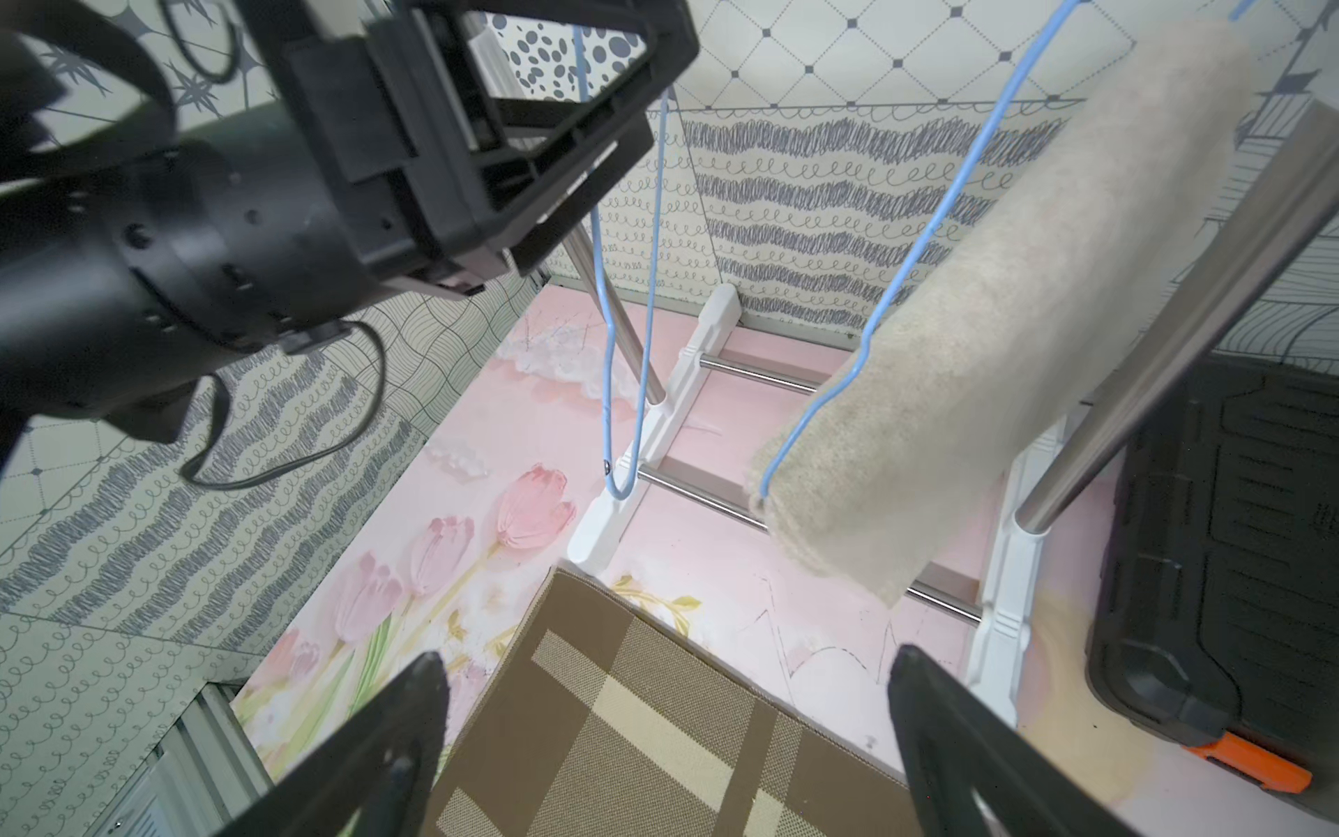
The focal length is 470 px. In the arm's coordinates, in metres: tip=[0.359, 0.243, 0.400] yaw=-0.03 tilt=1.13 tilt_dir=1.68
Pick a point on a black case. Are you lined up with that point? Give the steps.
Black case: pixel (1215, 626)
Where the gripper would land if lowered vertically: (794, 767)
Gap right in the image ≈ 0.278 m
Gap up in the image ≈ 0.065 m
Image right, in the arm's axes = (cos(yaw), sin(yaw)) = (cos(-0.03), sin(-0.03)) = (1.000, -0.030)
Image up, in the arm's axes = (-sin(yaw), cos(yaw)) = (0.030, 1.000)
Move = gap right × image right + gap up × image up = 0.278 × (1.000, -0.030) + 0.065 × (0.030, 1.000) = (0.280, 0.057) m
Goal = tip + move = (0.359, 0.243) + (0.280, 0.057) = (0.639, 0.300) m
Distance to move = √(0.280² + 0.057²) = 0.286 m
Lined up (within 0.02 m)? 0.286 ≥ 0.02, so no
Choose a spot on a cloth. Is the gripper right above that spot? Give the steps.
Cloth: pixel (1029, 312)
Where the gripper would land if lowered vertically: (794, 767)
Gap right in the image ≈ 0.152 m
Gap up in the image ≈ 0.152 m
Image right, in the arm's axes = (cos(yaw), sin(yaw)) = (cos(-0.03), sin(-0.03)) = (1.000, -0.030)
Image up, in the arm's axes = (-sin(yaw), cos(yaw)) = (0.030, 1.000)
Move = gap right × image right + gap up × image up = 0.152 × (1.000, -0.030) + 0.152 × (0.030, 1.000) = (0.157, 0.147) m
Goal = tip + move = (0.359, 0.243) + (0.157, 0.147) = (0.516, 0.390) m
Distance to move = √(0.157² + 0.147²) = 0.215 m
Lined up (within 0.02 m)? 0.215 ≥ 0.02, so no
